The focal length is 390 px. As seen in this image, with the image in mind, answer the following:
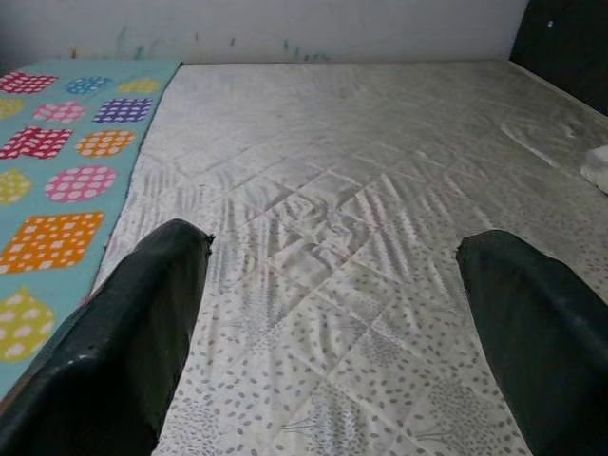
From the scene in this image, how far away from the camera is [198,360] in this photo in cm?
46.0

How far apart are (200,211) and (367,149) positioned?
397 millimetres

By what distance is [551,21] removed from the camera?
118.9 centimetres

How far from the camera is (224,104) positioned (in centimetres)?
102.6

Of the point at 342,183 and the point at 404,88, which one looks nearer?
the point at 342,183

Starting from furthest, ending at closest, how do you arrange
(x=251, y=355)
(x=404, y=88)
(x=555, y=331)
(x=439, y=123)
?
(x=404, y=88)
(x=439, y=123)
(x=251, y=355)
(x=555, y=331)

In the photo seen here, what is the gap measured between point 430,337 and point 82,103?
0.993m

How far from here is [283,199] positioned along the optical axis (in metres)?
0.714

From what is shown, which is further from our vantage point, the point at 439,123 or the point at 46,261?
the point at 439,123

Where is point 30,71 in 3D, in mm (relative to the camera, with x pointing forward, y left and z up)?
(1125, 787, 443)

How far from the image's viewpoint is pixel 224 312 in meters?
0.515

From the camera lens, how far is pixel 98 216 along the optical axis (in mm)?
665

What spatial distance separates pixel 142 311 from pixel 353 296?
19.39 inches

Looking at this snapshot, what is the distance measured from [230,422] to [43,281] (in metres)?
0.350

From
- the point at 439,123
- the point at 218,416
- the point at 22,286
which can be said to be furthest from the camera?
the point at 439,123

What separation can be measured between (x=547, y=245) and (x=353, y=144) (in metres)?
0.432

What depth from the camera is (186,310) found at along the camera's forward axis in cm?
8.6

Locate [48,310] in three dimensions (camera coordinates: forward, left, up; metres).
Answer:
(0.513, 0.336, -0.112)

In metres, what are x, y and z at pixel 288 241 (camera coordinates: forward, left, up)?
(0.625, 0.024, -0.027)

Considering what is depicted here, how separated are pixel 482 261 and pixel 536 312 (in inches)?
0.83

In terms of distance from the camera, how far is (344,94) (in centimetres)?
110.9

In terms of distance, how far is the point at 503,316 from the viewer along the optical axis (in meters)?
0.084

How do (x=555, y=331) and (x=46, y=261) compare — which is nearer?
(x=555, y=331)
